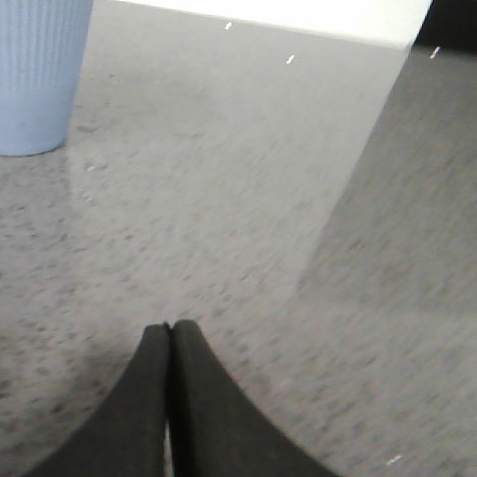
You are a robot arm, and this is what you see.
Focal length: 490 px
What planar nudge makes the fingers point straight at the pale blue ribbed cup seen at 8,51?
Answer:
6.7 centimeters left; 6.7 centimeters up
